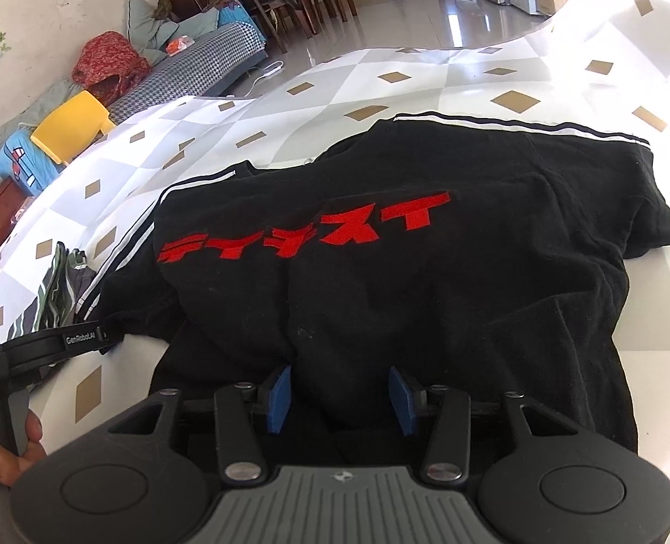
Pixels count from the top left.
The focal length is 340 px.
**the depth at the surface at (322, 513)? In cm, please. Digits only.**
4.5

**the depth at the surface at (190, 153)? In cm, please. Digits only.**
50.8

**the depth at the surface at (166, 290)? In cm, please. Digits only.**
24.1

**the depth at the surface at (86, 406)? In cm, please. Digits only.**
22.7

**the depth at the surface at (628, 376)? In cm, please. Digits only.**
11.6

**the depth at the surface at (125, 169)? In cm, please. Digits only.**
68.2

